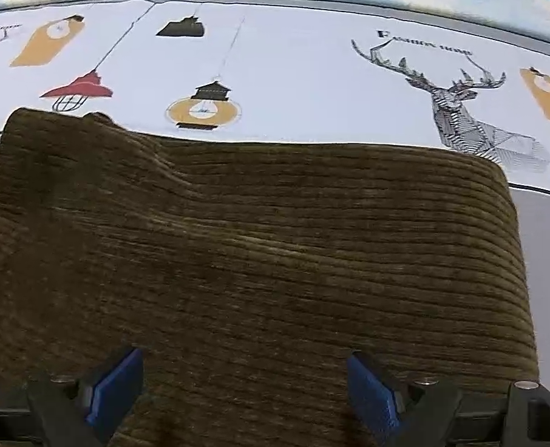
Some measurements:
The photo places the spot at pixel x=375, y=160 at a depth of 10 inches.
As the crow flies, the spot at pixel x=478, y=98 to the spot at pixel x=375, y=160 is 10 inches.
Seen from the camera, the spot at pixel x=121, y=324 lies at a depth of 8 inches.
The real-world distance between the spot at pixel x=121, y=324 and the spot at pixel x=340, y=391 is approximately 4 inches.
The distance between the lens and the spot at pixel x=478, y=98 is 17 inches.
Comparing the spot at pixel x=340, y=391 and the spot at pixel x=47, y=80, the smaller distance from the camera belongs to the spot at pixel x=340, y=391.
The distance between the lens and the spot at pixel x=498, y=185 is 9 inches.
